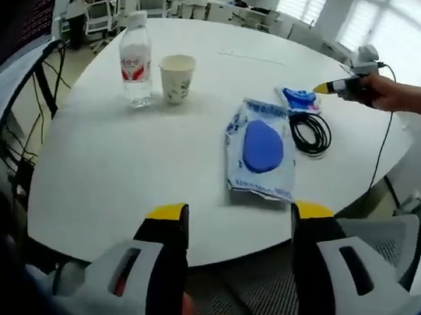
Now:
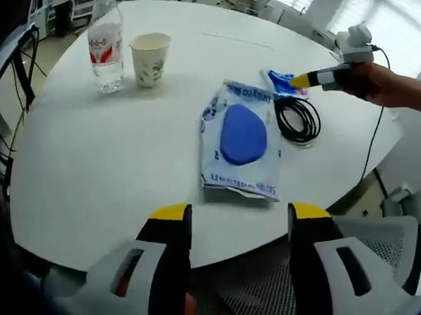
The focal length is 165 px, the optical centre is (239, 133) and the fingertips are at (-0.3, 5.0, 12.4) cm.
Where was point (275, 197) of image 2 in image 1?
[291, 200]
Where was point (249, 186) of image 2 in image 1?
[268, 190]
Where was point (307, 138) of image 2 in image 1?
[319, 150]
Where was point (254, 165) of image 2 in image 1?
[272, 173]
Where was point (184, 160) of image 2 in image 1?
[211, 169]
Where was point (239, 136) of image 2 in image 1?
[259, 148]
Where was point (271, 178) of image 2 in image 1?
[287, 184]
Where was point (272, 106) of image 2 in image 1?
[287, 122]
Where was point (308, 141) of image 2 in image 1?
[320, 153]
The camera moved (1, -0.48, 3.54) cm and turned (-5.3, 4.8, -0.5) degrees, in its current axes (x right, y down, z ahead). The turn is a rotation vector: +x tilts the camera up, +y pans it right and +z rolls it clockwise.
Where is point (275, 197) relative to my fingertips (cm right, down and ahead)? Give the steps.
Match in image 1: (291, 200)
Lens distortion: too large to triangulate
Depth by eye ≈ 20.2 cm
Right of the camera ≈ 4.7 cm
Down from the camera ≈ 8.4 cm
From the fingertips = (right, down, depth) - fingertips = (4.7, 8.4, 20.2) - (-0.3, 5.0, 12.4) = (5.0, 3.4, 7.8) cm
If I closed now, would that point be between the fingertips? no
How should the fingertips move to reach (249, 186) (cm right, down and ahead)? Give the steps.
Match in image 1: (268, 190)
Lens distortion: too large to triangulate
Depth by eye ≈ 20.1 cm
Right of the camera ≈ 1.2 cm
Down from the camera ≈ 6.7 cm
From the fingertips = (right, down, depth) - fingertips = (1.2, 6.7, 20.1) - (-0.3, 5.0, 12.4) = (1.5, 1.7, 7.7) cm
If I closed now, would that point be between the fingertips? no
